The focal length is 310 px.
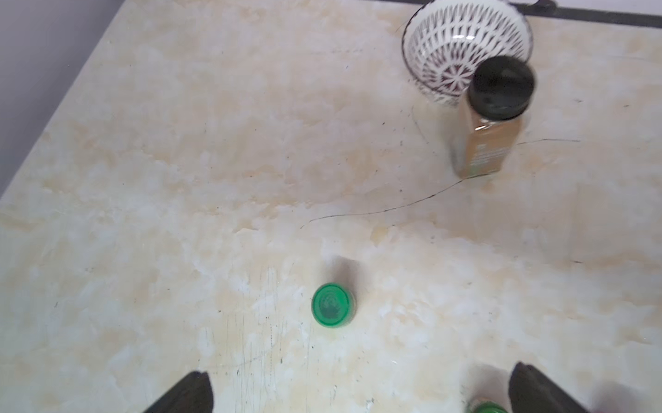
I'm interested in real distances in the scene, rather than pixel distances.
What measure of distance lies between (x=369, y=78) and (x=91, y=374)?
401 millimetres

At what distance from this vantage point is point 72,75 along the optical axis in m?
0.53

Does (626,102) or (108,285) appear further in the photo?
(108,285)

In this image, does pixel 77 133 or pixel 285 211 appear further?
pixel 77 133

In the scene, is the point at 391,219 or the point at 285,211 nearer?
the point at 391,219

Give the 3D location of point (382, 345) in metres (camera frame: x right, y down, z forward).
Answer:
(0.046, 0.113, 0.266)

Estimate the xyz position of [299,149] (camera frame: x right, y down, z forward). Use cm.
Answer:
(-3.3, -5.8, 35.0)

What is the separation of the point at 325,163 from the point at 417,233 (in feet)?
0.40

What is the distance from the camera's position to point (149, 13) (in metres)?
0.48

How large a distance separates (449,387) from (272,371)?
0.499ft

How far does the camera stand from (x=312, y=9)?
416mm

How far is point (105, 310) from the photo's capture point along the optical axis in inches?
13.41

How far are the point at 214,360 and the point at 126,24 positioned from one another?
466 millimetres

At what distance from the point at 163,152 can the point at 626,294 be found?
1.591ft

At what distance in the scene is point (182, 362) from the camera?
0.30 meters

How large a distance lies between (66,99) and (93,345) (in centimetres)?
32.1

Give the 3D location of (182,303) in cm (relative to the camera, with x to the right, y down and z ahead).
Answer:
(-14.4, 9.0, 32.3)

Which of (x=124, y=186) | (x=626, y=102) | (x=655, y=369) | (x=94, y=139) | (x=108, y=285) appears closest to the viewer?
(x=655, y=369)

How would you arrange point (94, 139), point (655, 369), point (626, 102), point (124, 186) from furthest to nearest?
point (94, 139) → point (124, 186) → point (626, 102) → point (655, 369)

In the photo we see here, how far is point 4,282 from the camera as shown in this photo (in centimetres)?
38.1

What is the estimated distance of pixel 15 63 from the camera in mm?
473

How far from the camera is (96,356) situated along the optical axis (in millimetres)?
326

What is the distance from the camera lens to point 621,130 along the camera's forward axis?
27.5 centimetres
